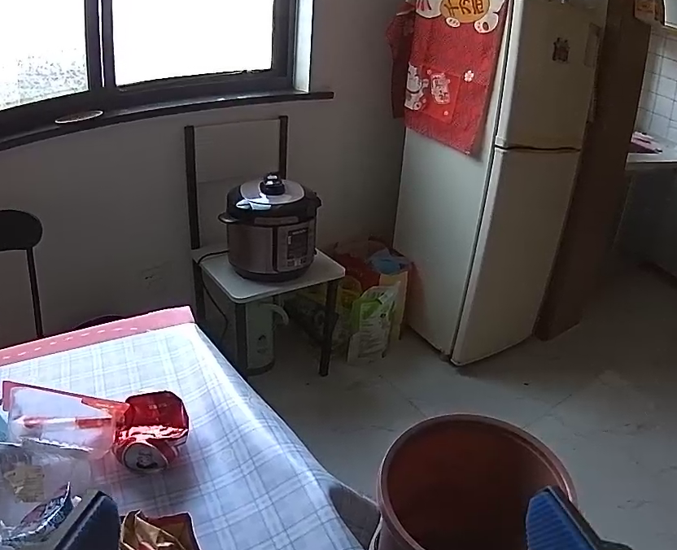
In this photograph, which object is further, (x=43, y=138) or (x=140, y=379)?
(x=43, y=138)

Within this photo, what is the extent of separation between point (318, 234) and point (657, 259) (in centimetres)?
232.6

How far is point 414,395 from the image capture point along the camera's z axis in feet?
5.65

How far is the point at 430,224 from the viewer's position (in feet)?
5.96

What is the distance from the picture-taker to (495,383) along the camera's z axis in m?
1.80

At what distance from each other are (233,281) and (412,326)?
0.84 metres

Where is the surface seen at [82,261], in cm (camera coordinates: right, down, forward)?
(-82.0, -6.5, 147.1)

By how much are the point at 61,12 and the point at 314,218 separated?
1044 millimetres

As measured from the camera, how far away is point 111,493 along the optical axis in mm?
471

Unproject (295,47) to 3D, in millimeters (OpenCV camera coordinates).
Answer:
(-146, -838, 1699)

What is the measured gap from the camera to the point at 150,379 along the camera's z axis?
64.2 centimetres

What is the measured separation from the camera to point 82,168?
1.35 metres

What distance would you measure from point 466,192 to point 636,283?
1805 mm

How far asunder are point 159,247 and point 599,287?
2.31 m

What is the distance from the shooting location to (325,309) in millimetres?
1702

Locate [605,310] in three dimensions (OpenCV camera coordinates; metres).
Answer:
(1.418, 0.145, 2.389)

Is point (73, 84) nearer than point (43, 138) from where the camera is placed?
No

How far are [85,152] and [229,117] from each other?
1.563 ft

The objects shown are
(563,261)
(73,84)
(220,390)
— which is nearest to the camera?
(220,390)

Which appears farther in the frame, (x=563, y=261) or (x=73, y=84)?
(x=563, y=261)

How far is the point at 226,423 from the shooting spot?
0.56m

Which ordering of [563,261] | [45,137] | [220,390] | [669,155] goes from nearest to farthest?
[220,390] < [45,137] < [563,261] < [669,155]

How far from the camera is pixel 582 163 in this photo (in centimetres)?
174.4
